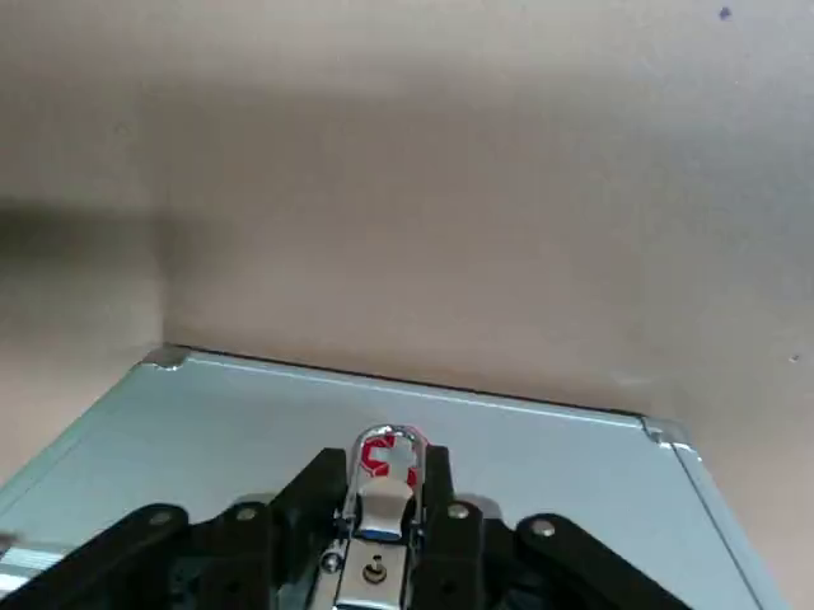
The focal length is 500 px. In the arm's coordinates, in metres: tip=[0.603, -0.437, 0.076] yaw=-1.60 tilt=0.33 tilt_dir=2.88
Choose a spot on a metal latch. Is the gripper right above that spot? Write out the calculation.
Metal latch: pixel (378, 508)
Where the gripper would land: (383, 471)
Gap right in the picture: about 0.001 m
Gap up in the picture: about 0.001 m
Picture right, in the arm's axes = (cos(yaw), sin(yaw)) = (cos(-1.60), sin(-1.60)) = (-0.029, -1.000)
Picture up, in the arm's axes = (-sin(yaw), cos(yaw)) = (1.000, -0.029)
Move = gap right * picture right + gap up * picture up = 0.001 * (-0.029, -1.000) + 0.001 * (1.000, -0.029) = (0.001, -0.001) m
Goal = tip + move = (0.603, -0.437) + (0.001, -0.001) = (0.604, -0.438) m
Distance to move = sqrt(0.001^2 + (-0.001)^2) = 0.001 m
Lined up (within 0.02 m)? 0.001 < 0.02, so yes
